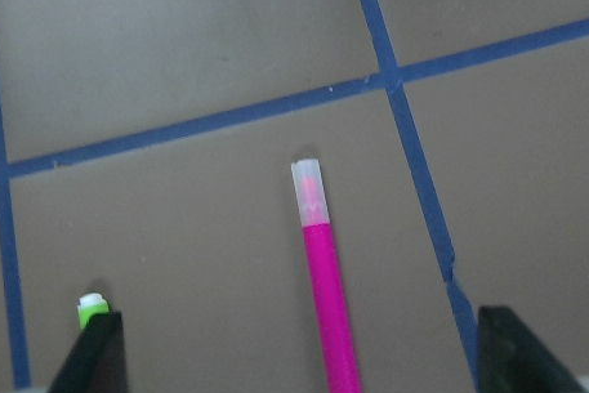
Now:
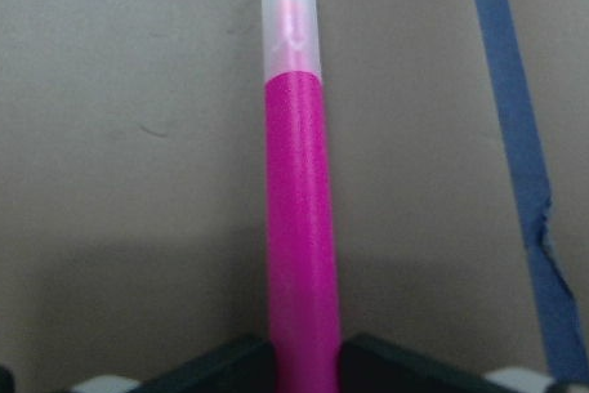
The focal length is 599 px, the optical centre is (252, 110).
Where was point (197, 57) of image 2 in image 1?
[268, 215]
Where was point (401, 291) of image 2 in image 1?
[389, 316]
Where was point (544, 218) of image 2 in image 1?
[451, 267]
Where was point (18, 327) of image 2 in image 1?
[222, 365]
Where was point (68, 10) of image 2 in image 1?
[198, 203]
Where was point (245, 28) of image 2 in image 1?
[288, 194]
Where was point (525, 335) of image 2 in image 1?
[448, 325]
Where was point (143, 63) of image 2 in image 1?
[243, 225]
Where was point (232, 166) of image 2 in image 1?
[299, 270]
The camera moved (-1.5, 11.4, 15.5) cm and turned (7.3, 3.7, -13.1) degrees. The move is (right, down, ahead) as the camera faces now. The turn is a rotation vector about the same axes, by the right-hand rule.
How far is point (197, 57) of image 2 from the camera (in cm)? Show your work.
Same point in image 1: (268, 215)
Lens distortion: small
Without the rotation = (268, 215) rotated by (-7.3, -3.7, 13.1) degrees = (196, 292)
Disparity in y = 292 − 57 = 235 px
Pixels from centre = 292 − 110 = 182 px
Depth = (focal length × move down − pixels from centre × move ahead) / disparity = (599 × 11.4 − 182 × 15.5) / 235 = (6828.6 − 2821) / 235 = 4007.6 / 235 = 17.1 cm
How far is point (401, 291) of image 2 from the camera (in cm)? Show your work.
Same point in image 1: (389, 316)
Lens distortion: small
Without the rotation = (389, 316) rotated by (-7.3, -3.7, 13.1) degrees = (294, 426)
Disparity in y = 426 − 291 = 135 px
Pixels from centre = 426 − 110 = 316 px
Depth = (focal length × move down − pixels from centre × move ahead) / disparity = (599 × 11.4 − 316 × 15.5) / 135 = (6828.6 − 4898) / 135 = 1930.6 / 135 = 14.3 cm
